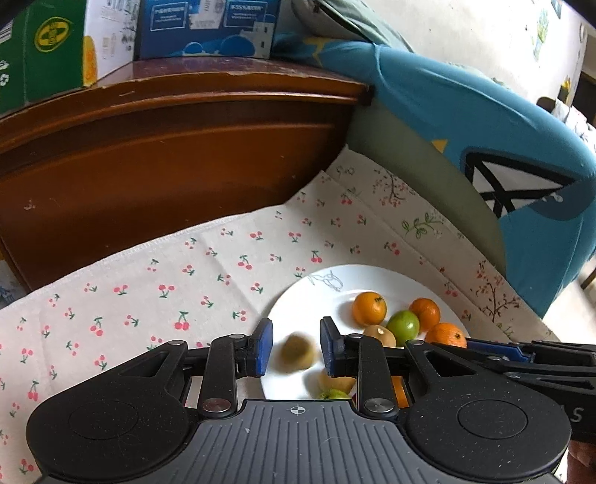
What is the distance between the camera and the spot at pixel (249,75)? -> ~212 millimetres.
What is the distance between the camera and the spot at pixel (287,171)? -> ~336 millimetres.
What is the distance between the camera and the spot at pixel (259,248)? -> ~289 millimetres.
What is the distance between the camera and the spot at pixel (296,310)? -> ~232 millimetres.
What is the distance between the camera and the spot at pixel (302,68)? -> ~294 millimetres.
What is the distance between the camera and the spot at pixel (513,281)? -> ~202 millimetres.
